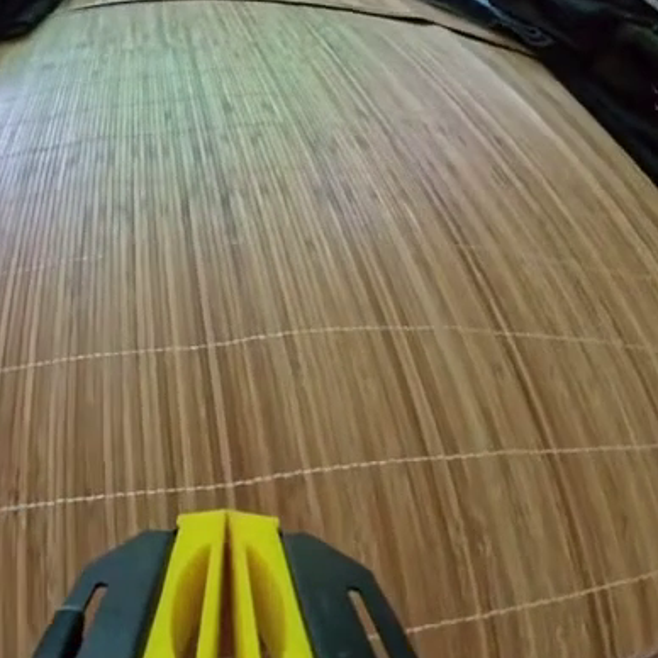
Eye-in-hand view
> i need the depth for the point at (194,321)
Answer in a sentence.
Looking through the camera, the point at (194,321) is about 9 inches away.
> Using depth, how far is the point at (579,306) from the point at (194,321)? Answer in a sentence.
Between the point at (579,306) and the point at (194,321), the distance is 10 inches.
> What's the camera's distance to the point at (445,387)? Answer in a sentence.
The point at (445,387) sits 9 inches from the camera.
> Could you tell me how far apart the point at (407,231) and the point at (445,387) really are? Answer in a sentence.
The point at (407,231) and the point at (445,387) are 5 inches apart.
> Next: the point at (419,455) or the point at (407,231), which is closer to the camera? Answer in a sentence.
Looking at the point at (419,455) and the point at (407,231), the camera sits closer to the point at (419,455).
